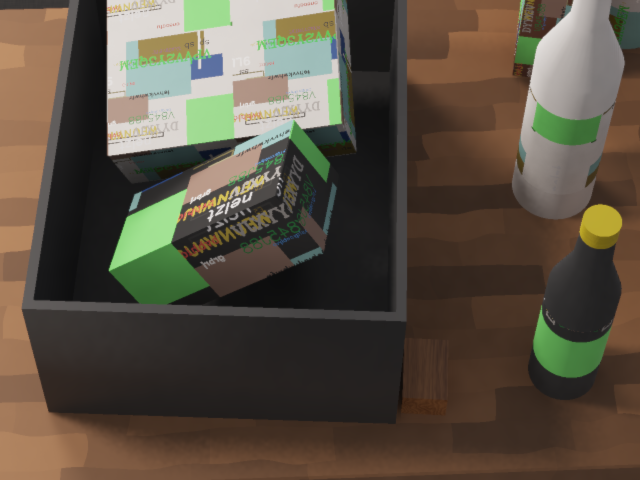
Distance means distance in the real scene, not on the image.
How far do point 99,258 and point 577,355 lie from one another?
1.463ft

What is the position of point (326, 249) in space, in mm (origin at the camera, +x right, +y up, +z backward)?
(6, -9, -1512)

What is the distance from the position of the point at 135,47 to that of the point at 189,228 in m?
0.20

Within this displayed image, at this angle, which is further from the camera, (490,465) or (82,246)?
(82,246)

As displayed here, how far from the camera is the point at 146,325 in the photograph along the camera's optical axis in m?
1.29

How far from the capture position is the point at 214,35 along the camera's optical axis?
141.4cm

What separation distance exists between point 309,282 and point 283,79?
206 millimetres

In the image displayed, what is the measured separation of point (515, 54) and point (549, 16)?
71 millimetres

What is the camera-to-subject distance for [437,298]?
58.56 inches

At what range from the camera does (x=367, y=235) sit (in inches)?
59.91

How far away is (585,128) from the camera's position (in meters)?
1.43

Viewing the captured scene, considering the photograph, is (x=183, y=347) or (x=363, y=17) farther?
(x=363, y=17)

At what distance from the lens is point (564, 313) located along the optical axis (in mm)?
1323

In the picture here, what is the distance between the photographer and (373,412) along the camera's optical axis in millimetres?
1399

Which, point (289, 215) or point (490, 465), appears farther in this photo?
point (490, 465)

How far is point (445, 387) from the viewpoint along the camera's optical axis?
1.40 meters

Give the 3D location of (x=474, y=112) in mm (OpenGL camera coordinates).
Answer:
(152, 125, -1609)

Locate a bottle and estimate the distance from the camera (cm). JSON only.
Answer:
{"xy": [578, 310], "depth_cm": 131.3}
